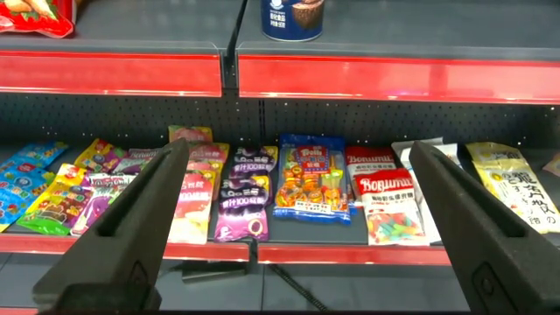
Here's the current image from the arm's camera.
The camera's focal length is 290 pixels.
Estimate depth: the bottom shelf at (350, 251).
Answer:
Around 55.2 cm.
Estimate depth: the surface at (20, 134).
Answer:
Around 75.4 cm.
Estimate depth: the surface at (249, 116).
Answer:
Around 68.6 cm.
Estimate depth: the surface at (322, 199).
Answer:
Around 58.4 cm.
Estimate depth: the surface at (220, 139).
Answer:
Around 73.0 cm.
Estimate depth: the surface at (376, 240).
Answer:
Around 55.8 cm.
